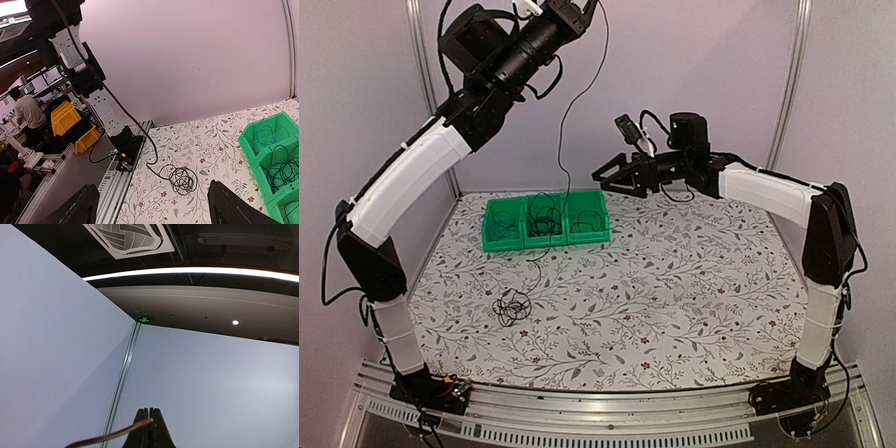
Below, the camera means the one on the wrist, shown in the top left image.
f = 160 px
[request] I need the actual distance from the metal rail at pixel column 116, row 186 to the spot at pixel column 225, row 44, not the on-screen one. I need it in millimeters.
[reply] Approximately 673 mm
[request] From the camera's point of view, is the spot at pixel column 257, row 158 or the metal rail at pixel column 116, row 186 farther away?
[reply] The metal rail at pixel column 116, row 186
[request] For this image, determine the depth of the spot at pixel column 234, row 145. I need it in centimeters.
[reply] Approximately 47.5 cm
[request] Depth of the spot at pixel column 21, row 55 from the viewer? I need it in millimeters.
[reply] Approximately 3317 mm
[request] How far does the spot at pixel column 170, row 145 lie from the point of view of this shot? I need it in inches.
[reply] Approximately 23.9 in
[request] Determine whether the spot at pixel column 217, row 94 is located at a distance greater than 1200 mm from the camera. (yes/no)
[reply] No
